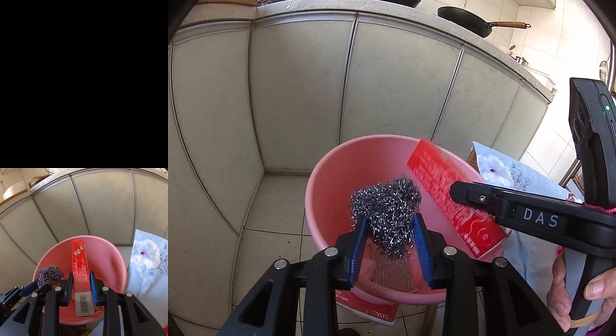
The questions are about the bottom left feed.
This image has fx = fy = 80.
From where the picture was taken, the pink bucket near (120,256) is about 15.2cm away.
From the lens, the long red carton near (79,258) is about 13.6cm away.
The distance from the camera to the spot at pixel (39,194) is 45.3cm.
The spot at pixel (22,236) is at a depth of 45.2cm.
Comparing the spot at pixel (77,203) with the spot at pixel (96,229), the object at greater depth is the spot at pixel (96,229).
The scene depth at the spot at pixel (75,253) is 14.3cm.
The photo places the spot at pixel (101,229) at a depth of 64.3cm.
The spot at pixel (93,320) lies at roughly 8.7cm from the camera.
